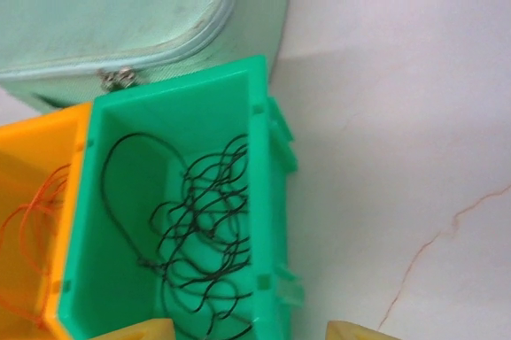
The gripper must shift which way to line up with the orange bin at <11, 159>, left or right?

left

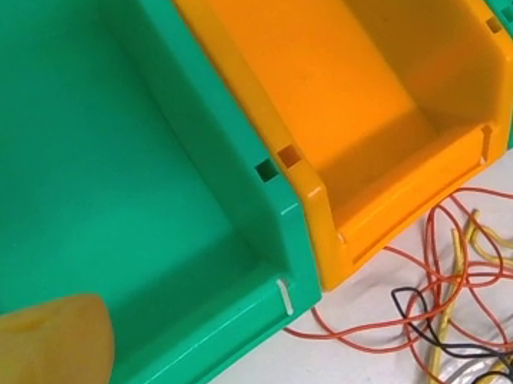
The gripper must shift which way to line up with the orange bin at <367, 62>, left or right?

right

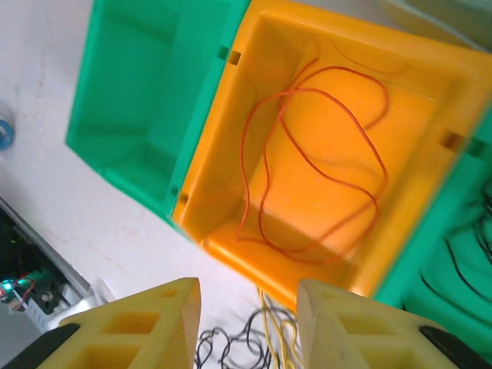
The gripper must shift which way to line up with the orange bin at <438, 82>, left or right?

right

